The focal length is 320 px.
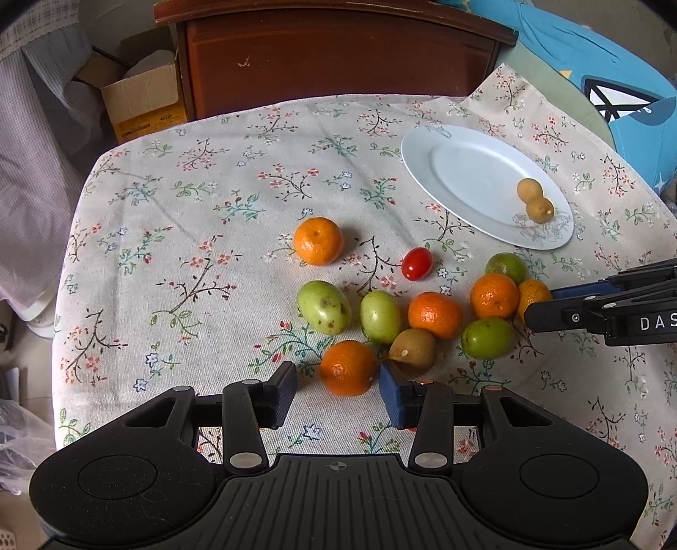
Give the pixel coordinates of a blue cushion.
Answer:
(592, 75)

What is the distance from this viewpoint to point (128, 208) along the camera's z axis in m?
0.23

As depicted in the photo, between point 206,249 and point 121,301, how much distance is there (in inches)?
2.91

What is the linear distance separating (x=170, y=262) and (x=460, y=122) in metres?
0.41

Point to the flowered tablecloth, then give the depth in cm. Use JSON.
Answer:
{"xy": [212, 203], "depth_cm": 24.3}

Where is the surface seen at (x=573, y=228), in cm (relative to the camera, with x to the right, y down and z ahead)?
(25.9, -7.1, 27.3)

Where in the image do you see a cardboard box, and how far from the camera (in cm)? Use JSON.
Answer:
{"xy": [140, 97], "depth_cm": 34.1}

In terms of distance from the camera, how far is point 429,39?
0.32 m

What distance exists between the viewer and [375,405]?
6.46 inches

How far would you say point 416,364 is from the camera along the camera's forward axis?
0.16 meters

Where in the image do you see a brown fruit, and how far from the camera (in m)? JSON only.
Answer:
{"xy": [413, 350], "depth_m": 0.160}

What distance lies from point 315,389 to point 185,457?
11.4 centimetres

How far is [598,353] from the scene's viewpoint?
0.625 ft

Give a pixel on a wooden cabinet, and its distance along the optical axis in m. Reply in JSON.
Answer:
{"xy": [338, 54], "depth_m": 0.311}

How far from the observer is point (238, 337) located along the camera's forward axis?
18.0 centimetres

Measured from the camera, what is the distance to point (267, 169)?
27.5 cm

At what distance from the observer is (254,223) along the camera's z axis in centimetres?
23.3

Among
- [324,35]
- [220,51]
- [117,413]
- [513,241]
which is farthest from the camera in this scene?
[324,35]

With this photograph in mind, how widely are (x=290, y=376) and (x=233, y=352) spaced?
5.4cm

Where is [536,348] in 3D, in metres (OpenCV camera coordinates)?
(0.141, 0.040, 0.192)

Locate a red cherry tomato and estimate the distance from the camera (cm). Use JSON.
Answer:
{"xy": [417, 263], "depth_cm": 20.8}

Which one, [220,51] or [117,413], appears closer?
[117,413]

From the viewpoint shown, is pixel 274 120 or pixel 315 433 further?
pixel 274 120
